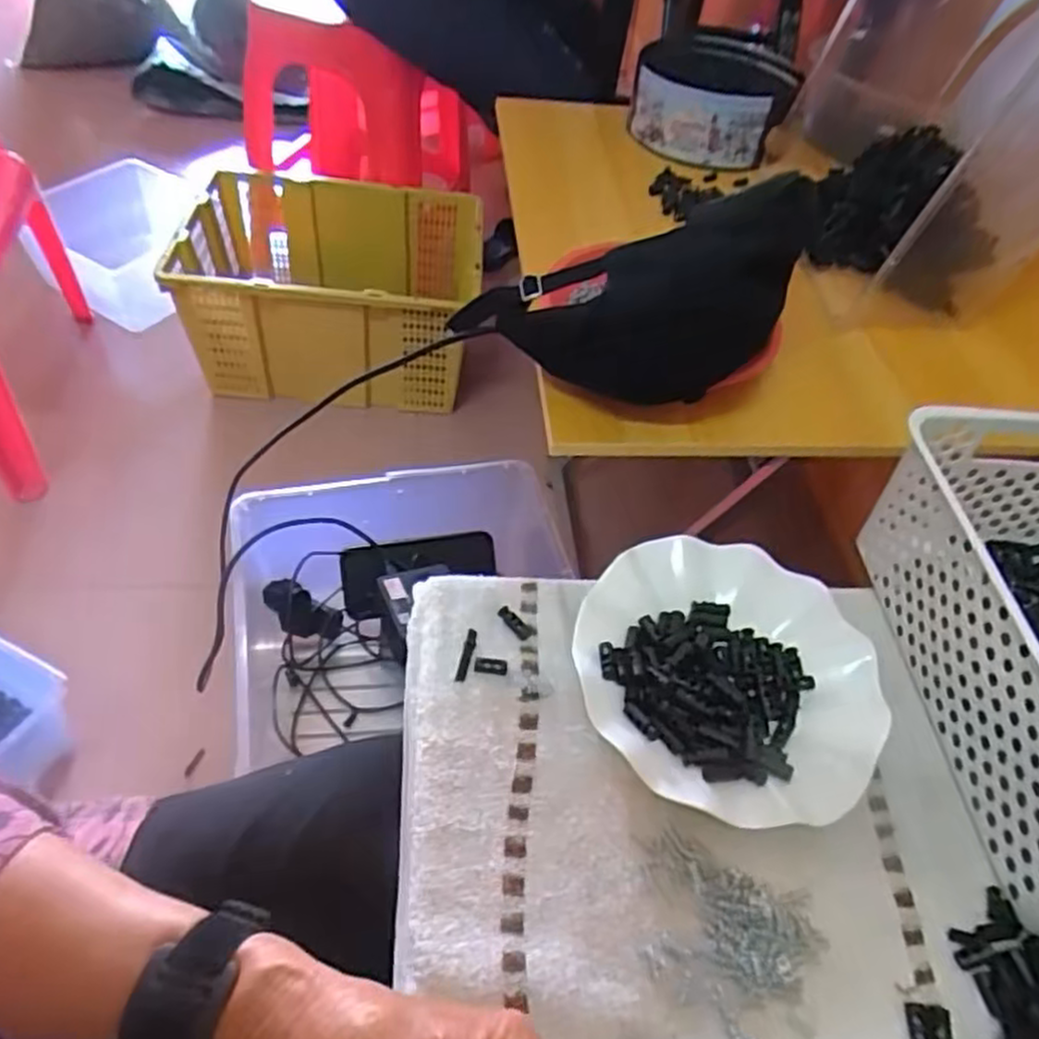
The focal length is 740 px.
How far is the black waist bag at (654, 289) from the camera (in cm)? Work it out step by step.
Edges: (447, 329), (815, 182)
Physical size ≈ 27.9 cm
Size in the image = sqrt((815 - 447)^2 + (329 - 182)^2) = 396 px
Depth = focal length * physical size / size in the image = 740 * 27.9 / 396 = 52.1 cm
